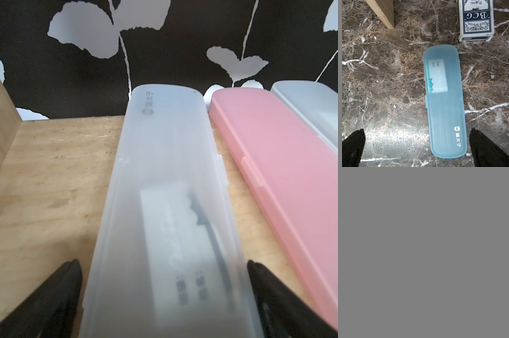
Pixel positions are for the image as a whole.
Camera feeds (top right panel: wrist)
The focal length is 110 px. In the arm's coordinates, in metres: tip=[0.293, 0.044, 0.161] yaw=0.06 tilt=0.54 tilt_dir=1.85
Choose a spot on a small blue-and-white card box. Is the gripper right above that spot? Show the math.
Small blue-and-white card box: pixel (475, 14)
Spot straight below the gripper: (424, 100)
Gap right in the image ~ 0.105 m
Gap up in the image ~ 0.170 m
Image right, in the arm's axes = (cos(yaw), sin(yaw)) = (cos(0.06), sin(0.06)) = (0.998, 0.060)
Image up, in the arm's axes = (-sin(yaw), cos(yaw)) = (-0.060, 0.998)
Move = gap right * image right + gap up * image up = 0.105 * (0.998, 0.060) + 0.170 * (-0.060, 0.998) = (0.095, 0.176) m
New position = tip + move = (0.293, 0.044) + (0.095, 0.176) = (0.388, 0.220) m
Length of the move = sqrt(0.095**2 + 0.176**2) = 0.200 m
Lined up (within 0.02 m)? 0.200 >= 0.02, so no
